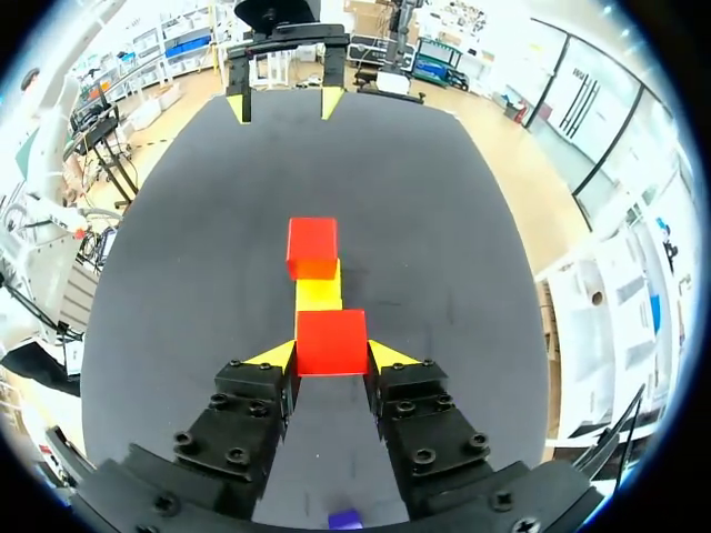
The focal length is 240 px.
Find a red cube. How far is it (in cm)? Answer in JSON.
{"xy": [312, 247], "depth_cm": 13.7}
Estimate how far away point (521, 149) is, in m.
2.135
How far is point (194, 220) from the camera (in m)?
0.274
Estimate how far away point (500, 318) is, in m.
0.249
